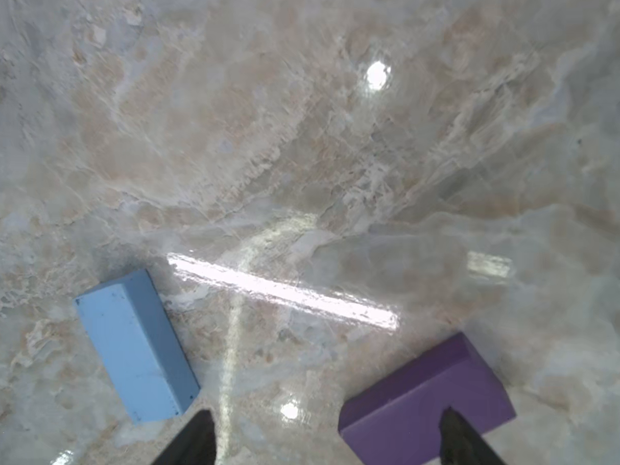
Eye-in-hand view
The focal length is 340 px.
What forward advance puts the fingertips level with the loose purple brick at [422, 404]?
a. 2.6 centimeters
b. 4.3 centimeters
a. 2.6 centimeters
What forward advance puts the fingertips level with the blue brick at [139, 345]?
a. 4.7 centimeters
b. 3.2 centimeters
a. 4.7 centimeters
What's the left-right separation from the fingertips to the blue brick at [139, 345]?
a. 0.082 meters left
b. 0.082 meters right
a. 0.082 meters left
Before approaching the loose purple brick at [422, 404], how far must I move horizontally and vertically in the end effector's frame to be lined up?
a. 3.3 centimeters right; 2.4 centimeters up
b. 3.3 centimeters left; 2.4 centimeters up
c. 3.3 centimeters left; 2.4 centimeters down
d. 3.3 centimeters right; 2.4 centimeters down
d. 3.3 centimeters right; 2.4 centimeters down
